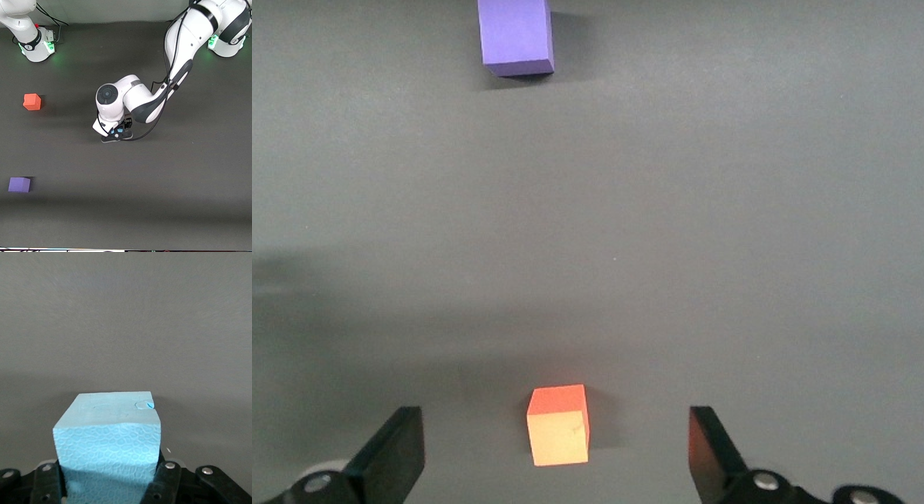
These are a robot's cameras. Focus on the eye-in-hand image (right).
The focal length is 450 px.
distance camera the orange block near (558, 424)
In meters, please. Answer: 0.483 metres.
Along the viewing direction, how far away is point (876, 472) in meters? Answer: 0.552 metres.
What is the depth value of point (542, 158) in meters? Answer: 0.491 metres.
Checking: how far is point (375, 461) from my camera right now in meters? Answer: 0.114 metres.
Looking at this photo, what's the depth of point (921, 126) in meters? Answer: 0.479 metres.
